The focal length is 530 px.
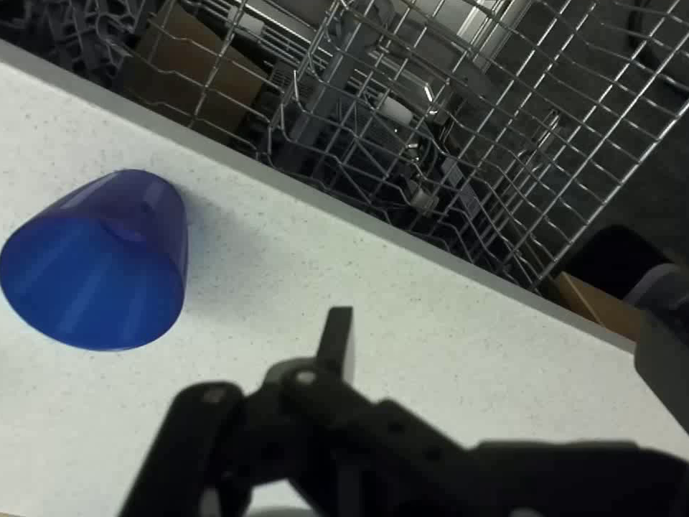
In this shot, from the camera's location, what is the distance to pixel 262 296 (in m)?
0.36

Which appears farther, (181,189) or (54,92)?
(181,189)

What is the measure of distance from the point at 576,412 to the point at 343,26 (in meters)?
0.43

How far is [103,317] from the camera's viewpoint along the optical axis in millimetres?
271

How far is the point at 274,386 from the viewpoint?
11.8cm

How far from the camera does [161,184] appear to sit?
0.982ft

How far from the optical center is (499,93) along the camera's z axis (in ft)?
1.93

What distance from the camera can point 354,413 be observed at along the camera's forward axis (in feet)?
0.32

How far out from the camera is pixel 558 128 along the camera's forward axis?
59.1 centimetres

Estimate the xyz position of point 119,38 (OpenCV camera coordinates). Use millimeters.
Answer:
(-172, -169, 422)

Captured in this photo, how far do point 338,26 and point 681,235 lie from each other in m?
1.30

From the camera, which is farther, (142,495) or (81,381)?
(81,381)

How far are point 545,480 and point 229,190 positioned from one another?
26.2cm

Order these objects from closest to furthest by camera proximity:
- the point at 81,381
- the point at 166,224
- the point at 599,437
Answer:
the point at 166,224 → the point at 81,381 → the point at 599,437

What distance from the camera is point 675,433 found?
0.47 meters

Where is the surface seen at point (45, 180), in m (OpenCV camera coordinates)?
(-0.163, -0.043, 0.305)

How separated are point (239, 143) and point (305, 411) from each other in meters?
0.57

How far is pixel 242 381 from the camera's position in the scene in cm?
39.6

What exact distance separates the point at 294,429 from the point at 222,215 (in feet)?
0.74

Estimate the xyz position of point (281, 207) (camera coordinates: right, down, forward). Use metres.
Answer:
(-0.037, -0.031, 0.322)

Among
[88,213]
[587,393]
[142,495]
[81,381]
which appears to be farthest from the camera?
[587,393]

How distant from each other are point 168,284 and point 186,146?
89mm

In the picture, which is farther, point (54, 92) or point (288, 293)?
point (288, 293)
